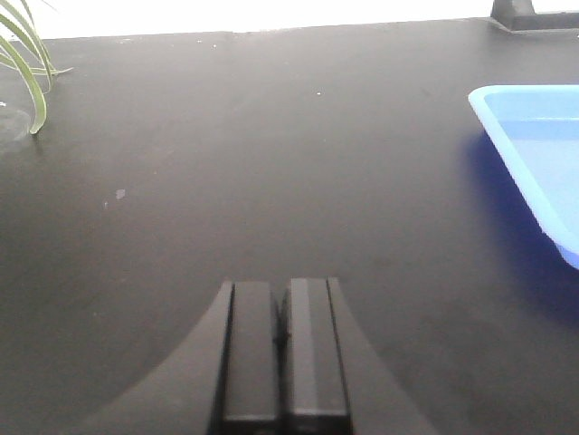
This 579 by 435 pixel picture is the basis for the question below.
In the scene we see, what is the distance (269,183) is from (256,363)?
30.9 cm

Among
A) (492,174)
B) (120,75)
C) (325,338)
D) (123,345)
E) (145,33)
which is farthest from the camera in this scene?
(145,33)

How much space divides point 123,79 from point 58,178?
0.817 feet

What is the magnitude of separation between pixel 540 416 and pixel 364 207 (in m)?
0.180

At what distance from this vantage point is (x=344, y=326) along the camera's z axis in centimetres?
9.4

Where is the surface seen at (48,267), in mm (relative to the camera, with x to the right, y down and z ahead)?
(-165, 49, 320)

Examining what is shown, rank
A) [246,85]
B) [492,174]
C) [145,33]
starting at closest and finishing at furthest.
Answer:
[492,174] → [246,85] → [145,33]

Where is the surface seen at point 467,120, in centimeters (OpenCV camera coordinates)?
(19.4, -8.2, 46.6)

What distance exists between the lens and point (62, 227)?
1.170 ft

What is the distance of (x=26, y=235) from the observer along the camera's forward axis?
351 mm

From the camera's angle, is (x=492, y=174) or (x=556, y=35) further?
(x=556, y=35)

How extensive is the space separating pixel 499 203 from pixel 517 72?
291mm

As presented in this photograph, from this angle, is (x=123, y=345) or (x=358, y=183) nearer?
(x=123, y=345)

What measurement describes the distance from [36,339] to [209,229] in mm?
133

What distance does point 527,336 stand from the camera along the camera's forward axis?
0.253m

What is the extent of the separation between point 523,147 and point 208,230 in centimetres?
29.5

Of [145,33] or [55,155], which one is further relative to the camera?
[145,33]

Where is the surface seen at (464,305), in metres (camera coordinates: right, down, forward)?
(0.112, 0.064, 0.273)

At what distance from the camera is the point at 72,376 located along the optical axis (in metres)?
0.248

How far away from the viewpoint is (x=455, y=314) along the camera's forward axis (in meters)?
0.268

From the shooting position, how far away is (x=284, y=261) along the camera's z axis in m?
0.313

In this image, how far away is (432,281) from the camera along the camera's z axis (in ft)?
0.952

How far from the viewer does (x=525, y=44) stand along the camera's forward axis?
64.4 centimetres
